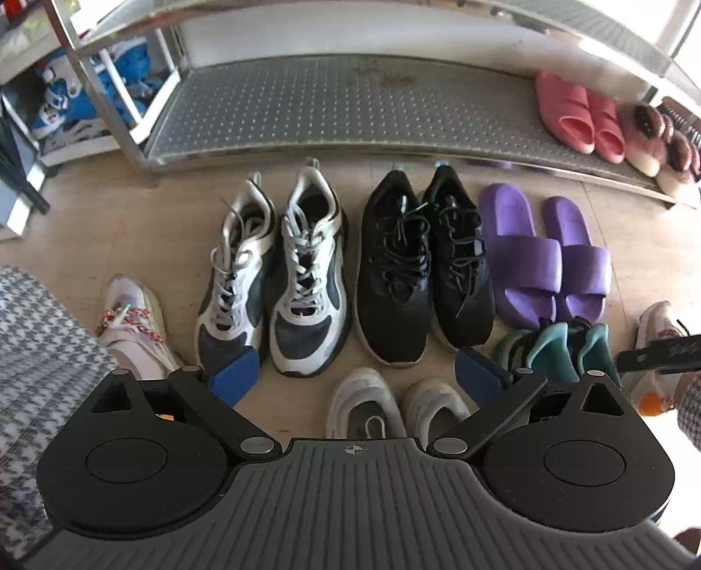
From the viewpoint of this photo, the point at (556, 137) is 0.52 meters away.
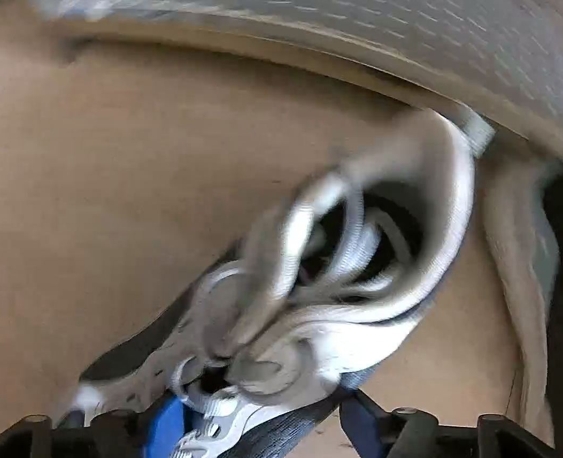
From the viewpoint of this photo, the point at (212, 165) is 0.25 meters away.
